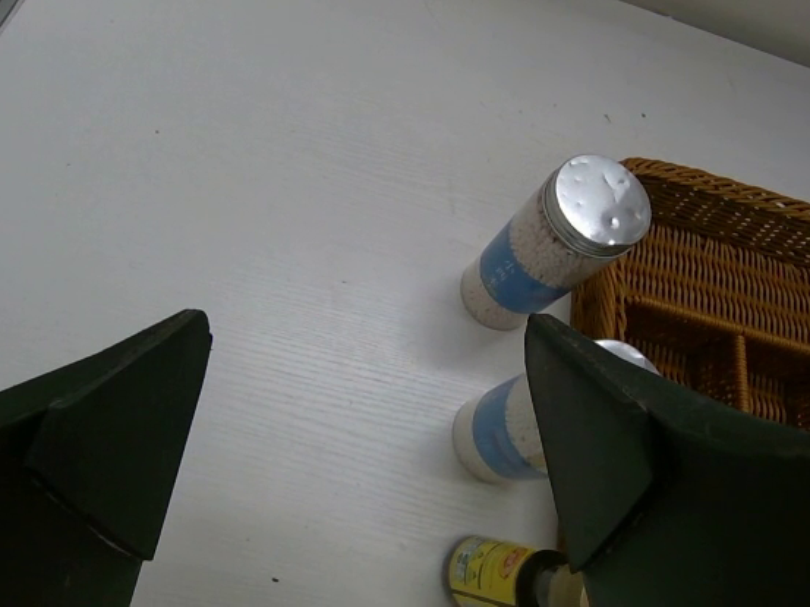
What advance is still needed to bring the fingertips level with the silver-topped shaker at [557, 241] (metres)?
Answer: Estimated 0.120 m.
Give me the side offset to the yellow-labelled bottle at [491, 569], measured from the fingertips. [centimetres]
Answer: Looks like 6.0 cm to the right.
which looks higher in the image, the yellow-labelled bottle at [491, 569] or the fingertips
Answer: In the image, the fingertips appear higher than the yellow-labelled bottle at [491, 569].
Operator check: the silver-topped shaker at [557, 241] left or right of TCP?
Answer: I'd say right.
